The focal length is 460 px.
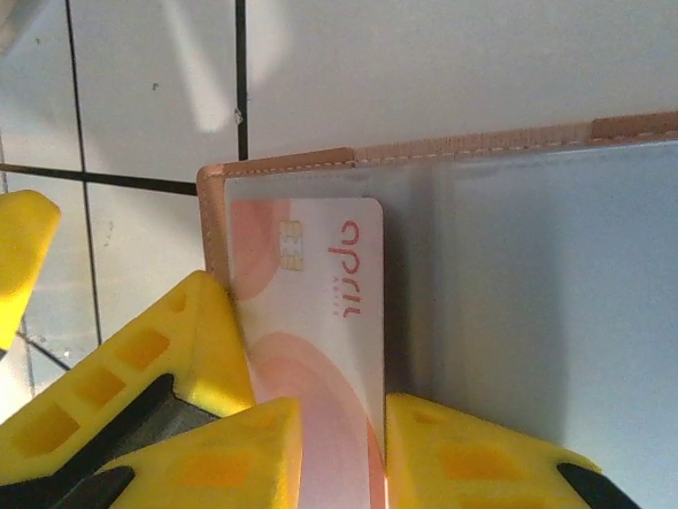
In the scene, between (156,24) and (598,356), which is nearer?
(598,356)

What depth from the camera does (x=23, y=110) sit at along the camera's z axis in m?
0.212

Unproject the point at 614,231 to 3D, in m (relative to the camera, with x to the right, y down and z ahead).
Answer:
(0.039, -0.003, 0.065)

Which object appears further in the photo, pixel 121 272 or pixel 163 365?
pixel 121 272

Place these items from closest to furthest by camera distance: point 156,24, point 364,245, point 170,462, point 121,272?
1. point 170,462
2. point 364,245
3. point 156,24
4. point 121,272

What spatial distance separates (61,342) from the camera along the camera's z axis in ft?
0.753

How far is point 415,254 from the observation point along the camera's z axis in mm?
87

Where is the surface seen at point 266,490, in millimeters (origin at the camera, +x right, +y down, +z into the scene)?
(-10, 31, 59)

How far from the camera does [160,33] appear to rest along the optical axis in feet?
0.446

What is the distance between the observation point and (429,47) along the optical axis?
0.085 metres

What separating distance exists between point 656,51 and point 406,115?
0.134 ft

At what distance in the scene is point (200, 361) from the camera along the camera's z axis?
0.097 meters

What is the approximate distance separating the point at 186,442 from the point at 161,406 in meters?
0.020

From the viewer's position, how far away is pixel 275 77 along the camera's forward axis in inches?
4.33

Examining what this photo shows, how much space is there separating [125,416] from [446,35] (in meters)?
0.094

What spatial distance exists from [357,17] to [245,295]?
7.0cm

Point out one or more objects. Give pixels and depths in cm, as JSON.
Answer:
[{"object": "chip", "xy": [292, 247], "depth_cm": 10.1}]

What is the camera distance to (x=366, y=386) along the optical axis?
0.302ft
